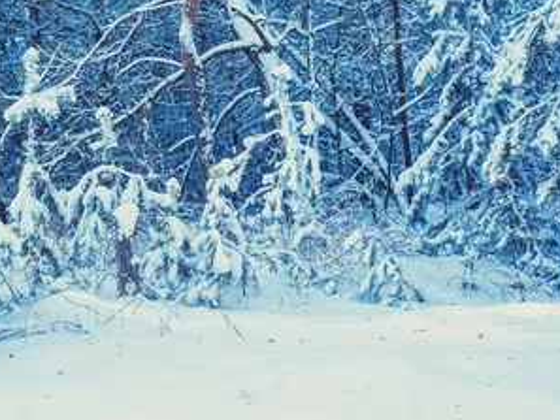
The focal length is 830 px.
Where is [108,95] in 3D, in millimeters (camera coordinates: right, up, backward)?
(-2580, 1728, -12268)

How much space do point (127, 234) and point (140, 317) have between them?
40.1 inches

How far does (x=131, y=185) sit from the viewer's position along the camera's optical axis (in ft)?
28.0

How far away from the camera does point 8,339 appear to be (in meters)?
6.98

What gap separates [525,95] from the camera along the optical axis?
1130 cm

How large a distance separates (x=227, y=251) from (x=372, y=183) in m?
7.25

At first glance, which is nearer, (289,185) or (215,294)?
(215,294)

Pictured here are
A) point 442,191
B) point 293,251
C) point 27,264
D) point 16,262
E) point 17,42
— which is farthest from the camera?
point 17,42

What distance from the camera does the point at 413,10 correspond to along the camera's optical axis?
55.6ft

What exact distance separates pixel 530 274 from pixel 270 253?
4079mm

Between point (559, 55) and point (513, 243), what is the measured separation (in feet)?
8.80

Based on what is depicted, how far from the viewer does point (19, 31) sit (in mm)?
15167

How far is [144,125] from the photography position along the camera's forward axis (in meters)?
10.9

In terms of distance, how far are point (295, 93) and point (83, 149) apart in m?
4.82

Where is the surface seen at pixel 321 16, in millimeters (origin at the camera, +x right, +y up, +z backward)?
(946, 4449, -19027)

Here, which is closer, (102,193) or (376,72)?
(102,193)

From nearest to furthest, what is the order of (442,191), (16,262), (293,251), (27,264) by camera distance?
(16,262) < (27,264) < (293,251) < (442,191)

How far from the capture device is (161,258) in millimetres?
9060

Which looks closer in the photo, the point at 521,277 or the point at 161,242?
the point at 161,242

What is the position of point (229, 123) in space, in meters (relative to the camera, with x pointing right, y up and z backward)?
(-1.11, 1.89, -18.06)

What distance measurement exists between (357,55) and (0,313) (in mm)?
12289

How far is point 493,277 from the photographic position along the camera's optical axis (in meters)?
11.6

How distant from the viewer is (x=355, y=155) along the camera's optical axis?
52.9 feet
